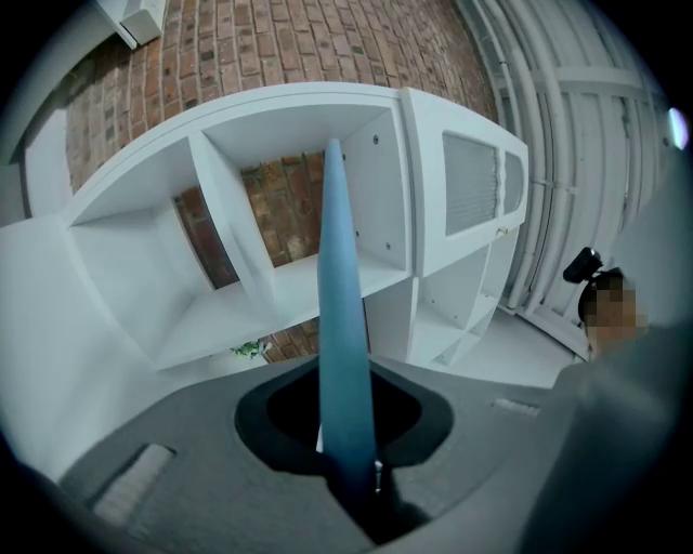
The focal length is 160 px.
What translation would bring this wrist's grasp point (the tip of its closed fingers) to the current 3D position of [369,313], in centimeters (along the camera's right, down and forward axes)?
(8.9, 9.1, 48.6)

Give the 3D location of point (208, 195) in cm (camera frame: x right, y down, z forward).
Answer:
(-13.8, -8.1, 12.9)

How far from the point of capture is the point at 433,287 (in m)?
0.660

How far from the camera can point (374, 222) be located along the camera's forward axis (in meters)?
0.320

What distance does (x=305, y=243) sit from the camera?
0.498 m

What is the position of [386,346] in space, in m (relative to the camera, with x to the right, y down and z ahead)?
(0.153, 0.263, 0.554)

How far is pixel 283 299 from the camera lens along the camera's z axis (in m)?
0.277

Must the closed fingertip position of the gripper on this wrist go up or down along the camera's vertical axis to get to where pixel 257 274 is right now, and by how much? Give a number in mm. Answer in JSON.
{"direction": "up", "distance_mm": 54}

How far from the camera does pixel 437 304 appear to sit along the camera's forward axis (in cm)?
66.7

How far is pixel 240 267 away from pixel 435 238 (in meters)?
0.289

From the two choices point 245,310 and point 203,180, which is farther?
point 245,310

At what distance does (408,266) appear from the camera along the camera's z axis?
0.276 m

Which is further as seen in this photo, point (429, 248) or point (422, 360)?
point (422, 360)

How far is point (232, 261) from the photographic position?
6.43 inches

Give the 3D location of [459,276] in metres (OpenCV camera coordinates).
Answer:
(0.417, 0.007, 0.518)

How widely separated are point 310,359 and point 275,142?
0.995 feet

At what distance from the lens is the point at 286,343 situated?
0.616 metres

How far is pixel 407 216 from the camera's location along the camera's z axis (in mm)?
233

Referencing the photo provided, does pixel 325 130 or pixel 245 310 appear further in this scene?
pixel 245 310

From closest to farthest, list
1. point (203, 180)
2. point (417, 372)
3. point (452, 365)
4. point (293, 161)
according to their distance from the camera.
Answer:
1. point (417, 372)
2. point (203, 180)
3. point (293, 161)
4. point (452, 365)

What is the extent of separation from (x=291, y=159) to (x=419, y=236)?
39.1 centimetres

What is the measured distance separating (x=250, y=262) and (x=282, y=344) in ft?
1.713

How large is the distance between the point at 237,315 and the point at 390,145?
1.191 ft

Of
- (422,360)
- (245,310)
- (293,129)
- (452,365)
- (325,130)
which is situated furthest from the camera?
(452,365)

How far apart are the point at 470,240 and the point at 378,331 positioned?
1.391ft

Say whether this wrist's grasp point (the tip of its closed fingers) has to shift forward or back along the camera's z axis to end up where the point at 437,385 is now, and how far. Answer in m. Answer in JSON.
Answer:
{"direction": "back", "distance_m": 0.049}

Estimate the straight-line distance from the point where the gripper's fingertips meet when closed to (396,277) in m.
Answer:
0.193
